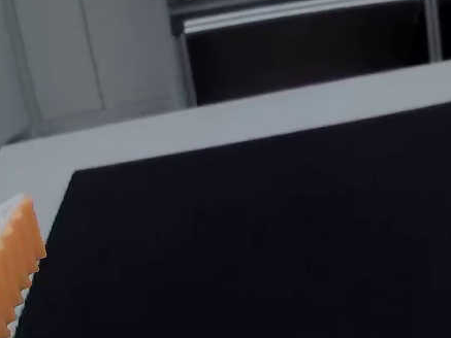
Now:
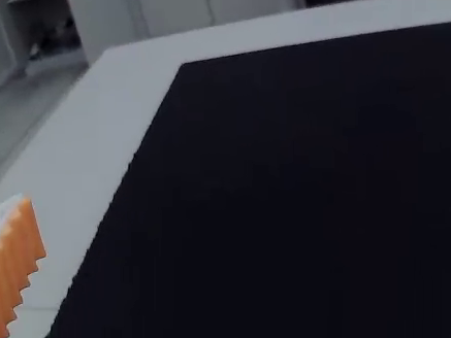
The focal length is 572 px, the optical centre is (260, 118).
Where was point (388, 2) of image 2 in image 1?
[283, 100]
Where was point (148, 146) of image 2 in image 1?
[45, 265]
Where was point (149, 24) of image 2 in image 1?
[41, 109]
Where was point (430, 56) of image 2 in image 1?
[328, 163]
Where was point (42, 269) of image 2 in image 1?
out of view
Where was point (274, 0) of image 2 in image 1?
[164, 83]
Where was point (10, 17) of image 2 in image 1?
out of view
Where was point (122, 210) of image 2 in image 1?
[26, 335]
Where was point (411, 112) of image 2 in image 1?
[310, 230]
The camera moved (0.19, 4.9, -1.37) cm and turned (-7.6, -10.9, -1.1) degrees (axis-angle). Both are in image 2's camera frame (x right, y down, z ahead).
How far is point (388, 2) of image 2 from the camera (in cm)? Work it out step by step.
Match in image 1: (283, 100)
Lens distortion: too large to triangulate
Estimated depth ≈ 104.2 cm
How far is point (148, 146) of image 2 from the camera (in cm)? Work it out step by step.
Match in image 1: (45, 265)
Lens distortion: too large to triangulate
Estimated depth ≈ 65.9 cm
